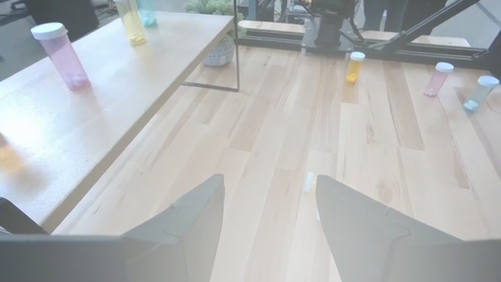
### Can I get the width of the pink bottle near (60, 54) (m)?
0.025 metres

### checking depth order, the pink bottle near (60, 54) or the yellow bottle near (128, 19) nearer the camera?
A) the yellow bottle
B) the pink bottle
B)

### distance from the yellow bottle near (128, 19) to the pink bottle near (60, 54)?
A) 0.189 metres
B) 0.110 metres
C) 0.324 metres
B)

